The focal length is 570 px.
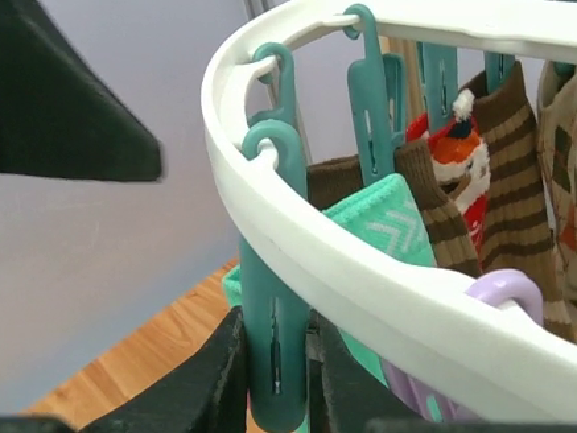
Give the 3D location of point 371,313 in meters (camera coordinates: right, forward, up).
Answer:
(0.013, 0.090, -0.016)

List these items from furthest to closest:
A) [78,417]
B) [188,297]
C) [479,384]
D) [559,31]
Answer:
[188,297] → [78,417] → [559,31] → [479,384]

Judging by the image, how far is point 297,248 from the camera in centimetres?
10.1

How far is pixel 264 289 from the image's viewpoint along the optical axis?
4.88 inches

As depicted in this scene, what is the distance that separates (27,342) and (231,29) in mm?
519

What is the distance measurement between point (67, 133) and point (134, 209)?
2.084ft

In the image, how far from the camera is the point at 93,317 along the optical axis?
817 millimetres

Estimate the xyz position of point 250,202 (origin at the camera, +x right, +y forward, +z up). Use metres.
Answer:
(-0.007, 0.111, 0.003)

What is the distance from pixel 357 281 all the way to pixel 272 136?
1.60 inches

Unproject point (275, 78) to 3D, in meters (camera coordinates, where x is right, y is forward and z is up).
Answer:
(-0.004, 0.167, 0.040)

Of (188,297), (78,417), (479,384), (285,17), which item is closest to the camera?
(479,384)

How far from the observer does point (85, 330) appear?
81.5cm

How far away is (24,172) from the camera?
0.20 meters

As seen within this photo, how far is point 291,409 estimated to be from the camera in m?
0.13

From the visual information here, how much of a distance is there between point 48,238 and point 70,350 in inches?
6.86

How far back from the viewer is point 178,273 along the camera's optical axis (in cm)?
89.2

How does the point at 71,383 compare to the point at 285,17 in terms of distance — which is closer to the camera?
the point at 285,17

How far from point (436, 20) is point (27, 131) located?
0.14 meters

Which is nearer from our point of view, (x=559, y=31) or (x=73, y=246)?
(x=559, y=31)

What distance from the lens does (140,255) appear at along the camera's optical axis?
84.1 cm

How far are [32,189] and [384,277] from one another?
2.339 feet

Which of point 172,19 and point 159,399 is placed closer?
point 159,399

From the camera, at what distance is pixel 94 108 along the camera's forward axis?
191mm
